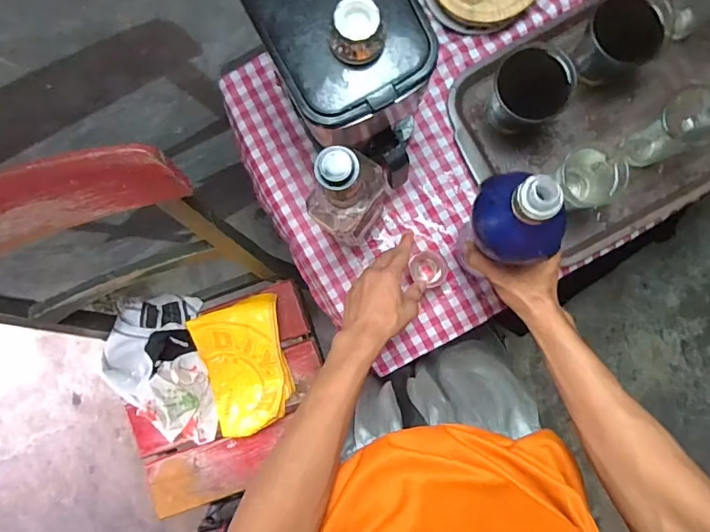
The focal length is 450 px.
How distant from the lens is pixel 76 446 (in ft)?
4.353

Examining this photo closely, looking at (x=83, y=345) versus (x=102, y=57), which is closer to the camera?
(x=102, y=57)

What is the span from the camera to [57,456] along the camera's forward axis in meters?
1.320

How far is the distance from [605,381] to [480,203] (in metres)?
0.201

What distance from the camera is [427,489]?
15.16 inches

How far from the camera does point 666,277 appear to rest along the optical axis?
1247 millimetres

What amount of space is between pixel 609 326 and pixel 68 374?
1562 mm

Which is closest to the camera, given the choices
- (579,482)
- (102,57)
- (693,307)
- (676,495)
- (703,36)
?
(676,495)

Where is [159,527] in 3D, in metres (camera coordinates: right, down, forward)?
(-0.578, 0.774, 1.325)

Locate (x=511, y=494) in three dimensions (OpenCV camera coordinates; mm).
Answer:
(126, 184, 362)

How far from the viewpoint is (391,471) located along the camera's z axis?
15.76 inches

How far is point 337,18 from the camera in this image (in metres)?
0.354

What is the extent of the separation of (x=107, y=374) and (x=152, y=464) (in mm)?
199

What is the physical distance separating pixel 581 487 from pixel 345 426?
0.874 feet

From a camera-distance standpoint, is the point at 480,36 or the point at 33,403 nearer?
the point at 480,36

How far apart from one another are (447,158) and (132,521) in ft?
4.537

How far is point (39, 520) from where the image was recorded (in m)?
1.309

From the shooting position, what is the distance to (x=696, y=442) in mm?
1212

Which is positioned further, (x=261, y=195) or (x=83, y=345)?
(x=83, y=345)

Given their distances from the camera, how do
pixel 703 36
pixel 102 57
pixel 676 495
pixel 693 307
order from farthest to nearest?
pixel 693 307 > pixel 703 36 > pixel 102 57 > pixel 676 495

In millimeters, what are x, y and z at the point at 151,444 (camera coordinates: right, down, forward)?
(-407, 356, 895)

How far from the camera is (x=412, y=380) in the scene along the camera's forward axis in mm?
562

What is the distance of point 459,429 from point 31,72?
1.916 ft
